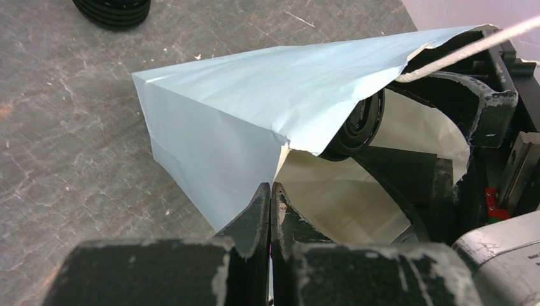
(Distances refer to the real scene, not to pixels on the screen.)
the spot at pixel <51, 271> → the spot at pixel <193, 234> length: 141 millimeters
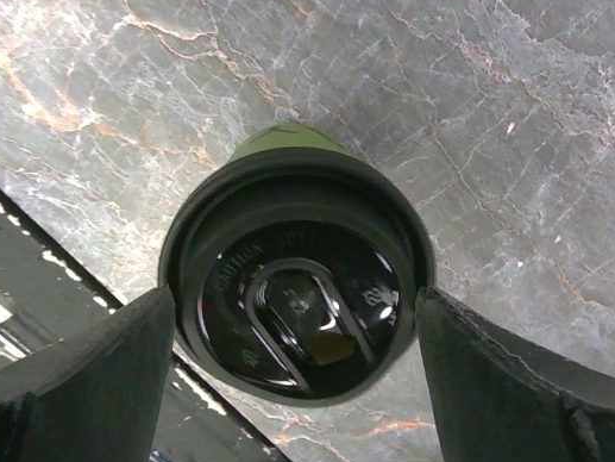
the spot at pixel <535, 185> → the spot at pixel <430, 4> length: 109 millimeters
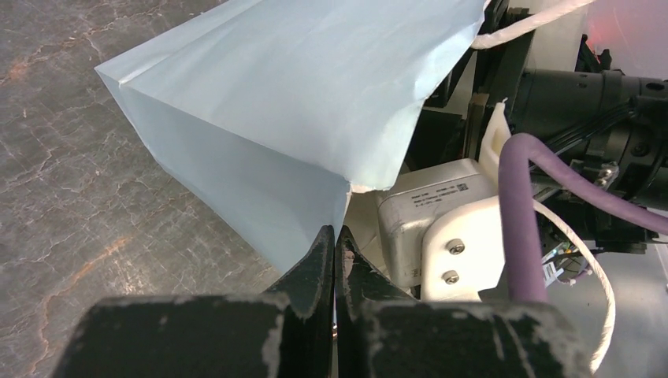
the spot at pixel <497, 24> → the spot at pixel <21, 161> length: 367 millimeters
